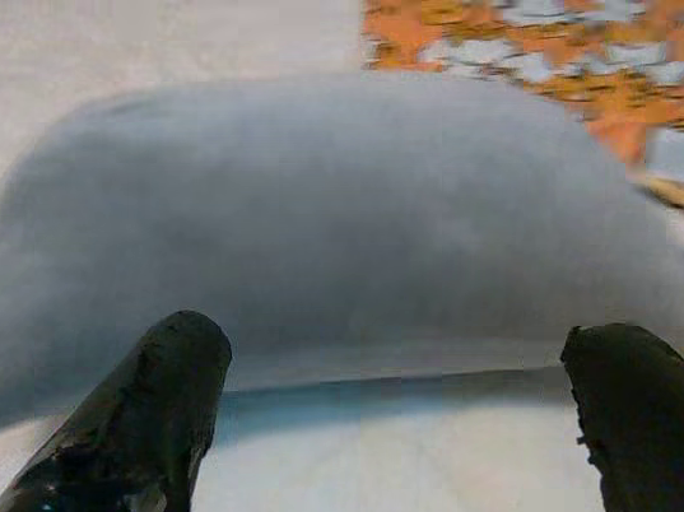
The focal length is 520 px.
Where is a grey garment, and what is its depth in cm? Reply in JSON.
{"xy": [367, 226], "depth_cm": 23.1}
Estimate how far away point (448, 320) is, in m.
0.254
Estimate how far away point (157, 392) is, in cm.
7.1
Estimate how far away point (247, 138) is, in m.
0.228
